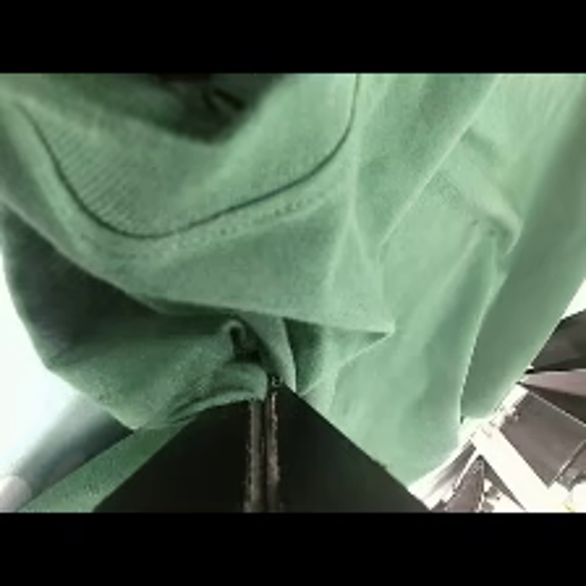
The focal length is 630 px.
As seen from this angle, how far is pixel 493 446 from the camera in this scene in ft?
2.136

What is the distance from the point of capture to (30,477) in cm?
18.3

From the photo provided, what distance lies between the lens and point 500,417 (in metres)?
0.642

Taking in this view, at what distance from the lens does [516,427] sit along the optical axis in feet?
2.125
